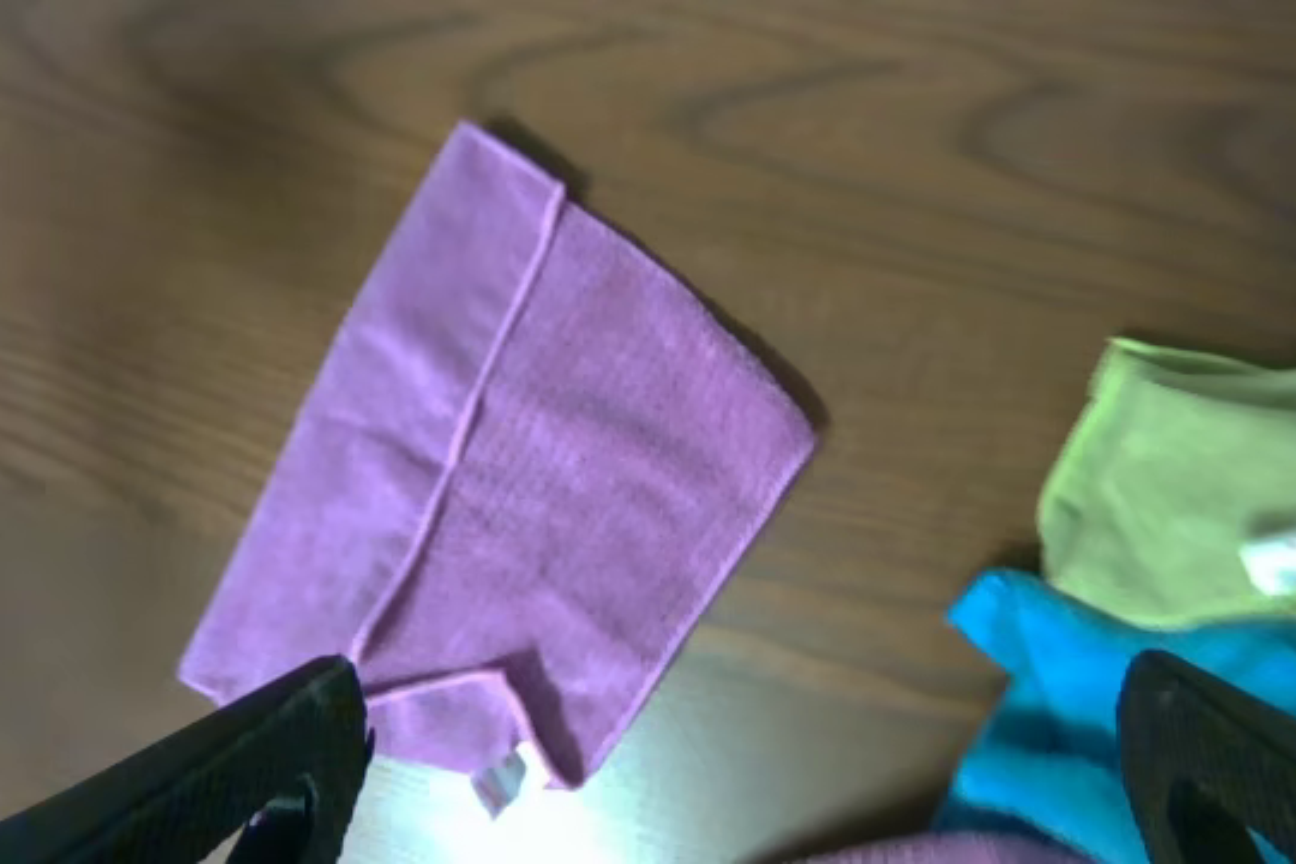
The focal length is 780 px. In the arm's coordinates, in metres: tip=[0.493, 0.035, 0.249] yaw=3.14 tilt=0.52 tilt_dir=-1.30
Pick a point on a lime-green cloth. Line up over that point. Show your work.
Lime-green cloth: at (1225, 454)
Where the gripper would land: (820, 549)
Offset right in the picture ≈ 0.149 m
Offset up in the picture ≈ 0.040 m
Picture right, in the arm's axes = (cos(yaw), sin(yaw)) = (cos(3.14), sin(3.14)) = (-1.000, 0.002)
Picture up, in the arm's axes = (-sin(yaw), cos(yaw)) = (-0.002, -1.000)
Move = offset right × picture right + offset up × picture up = 0.149 × (-1.000, 0.002) + 0.040 × (-0.002, -1.000) = (-0.149, -0.040) m
Goal = tip + move = (0.493, 0.035) + (-0.149, -0.040) = (0.344, -0.005) m
Distance to move = √((-0.149)² + (-0.040)²) = 0.154 m
Lined up already (within 0.02 m)? 0.154 ≥ 0.02, so no
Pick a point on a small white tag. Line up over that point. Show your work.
Small white tag: at (1282, 562)
Where the gripper would land: (820, 549)
Offset right in the picture ≈ 0.170 m
Offset up in the picture ≈ 0.001 m
Picture right, in the arm's axes = (cos(yaw), sin(yaw)) = (cos(3.14), sin(3.14)) = (-1.000, 0.002)
Picture up, in the arm's axes = (-sin(yaw), cos(yaw)) = (-0.002, -1.000)
Move = offset right × picture right + offset up × picture up = 0.170 × (-1.000, 0.002) + 0.001 × (-0.002, -1.000) = (-0.170, -0.001) m
Goal = tip + move = (0.493, 0.035) + (-0.170, -0.001) = (0.323, 0.034) m
Distance to move = √((-0.170)² + (-0.001)²) = 0.170 m
Lined up already (within 0.02 m)? 0.170 ≥ 0.02, so no
